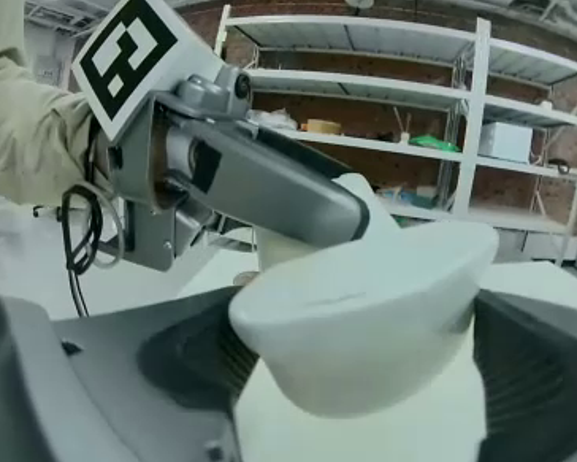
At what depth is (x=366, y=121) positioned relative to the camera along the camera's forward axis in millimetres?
1926

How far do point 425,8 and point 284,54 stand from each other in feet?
4.860

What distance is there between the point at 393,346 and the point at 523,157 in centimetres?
184.8

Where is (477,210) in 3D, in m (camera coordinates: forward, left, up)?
(1.501, -1.468, 0.094)

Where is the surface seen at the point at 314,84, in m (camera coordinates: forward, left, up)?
(1.586, -0.143, 1.082)

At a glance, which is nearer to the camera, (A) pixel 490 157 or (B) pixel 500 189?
(A) pixel 490 157

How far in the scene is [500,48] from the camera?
857 millimetres

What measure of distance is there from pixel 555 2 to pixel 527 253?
2550 mm

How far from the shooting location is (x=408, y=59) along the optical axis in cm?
154.8

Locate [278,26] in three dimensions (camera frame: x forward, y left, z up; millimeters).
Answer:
(1430, 186, 1493)

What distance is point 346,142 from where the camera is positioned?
4.819ft

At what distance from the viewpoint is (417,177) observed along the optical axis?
6.501 feet

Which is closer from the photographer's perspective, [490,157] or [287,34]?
[490,157]

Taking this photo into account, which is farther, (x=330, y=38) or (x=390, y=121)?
(x=390, y=121)

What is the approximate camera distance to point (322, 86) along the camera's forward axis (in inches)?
63.03

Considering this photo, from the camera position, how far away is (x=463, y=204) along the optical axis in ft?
4.286

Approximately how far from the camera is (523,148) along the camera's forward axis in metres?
1.023

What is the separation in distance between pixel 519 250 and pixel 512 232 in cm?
25.0

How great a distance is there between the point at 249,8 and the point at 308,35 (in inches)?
43.07

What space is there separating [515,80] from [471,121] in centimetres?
110.0

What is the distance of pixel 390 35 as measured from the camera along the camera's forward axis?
1.217 m
